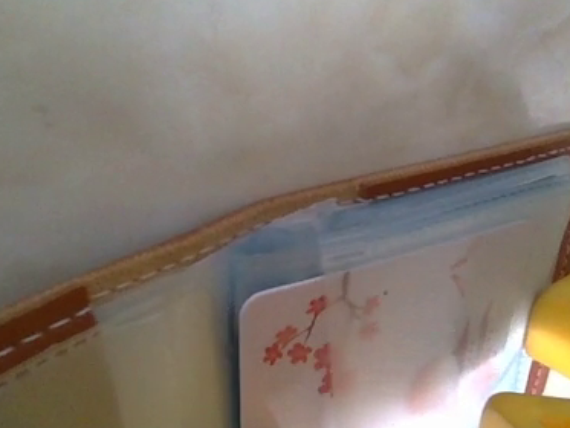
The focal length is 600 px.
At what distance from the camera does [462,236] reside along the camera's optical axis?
9.7 centimetres

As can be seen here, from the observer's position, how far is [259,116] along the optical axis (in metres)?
0.08

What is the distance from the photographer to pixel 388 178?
0.303 ft

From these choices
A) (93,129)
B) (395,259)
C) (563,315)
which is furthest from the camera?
(563,315)

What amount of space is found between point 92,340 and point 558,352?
0.09 metres

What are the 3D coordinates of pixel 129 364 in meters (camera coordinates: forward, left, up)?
(0.077, 0.020, -0.019)

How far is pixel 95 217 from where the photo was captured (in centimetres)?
7.2

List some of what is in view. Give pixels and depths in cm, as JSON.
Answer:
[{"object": "pale card", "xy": [398, 338], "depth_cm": 9.7}]

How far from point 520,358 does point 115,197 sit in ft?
0.30

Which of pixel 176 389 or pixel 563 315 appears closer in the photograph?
pixel 176 389

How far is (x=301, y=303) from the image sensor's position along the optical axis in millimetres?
83

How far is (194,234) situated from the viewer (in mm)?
79

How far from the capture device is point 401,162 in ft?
0.31

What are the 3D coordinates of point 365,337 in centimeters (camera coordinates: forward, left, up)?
(9.3, -1.3, -1.9)

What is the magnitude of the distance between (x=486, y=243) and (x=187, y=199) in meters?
0.05

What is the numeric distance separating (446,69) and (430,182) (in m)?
0.02

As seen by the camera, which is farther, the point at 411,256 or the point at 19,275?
the point at 411,256

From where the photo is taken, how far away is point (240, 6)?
0.07 metres
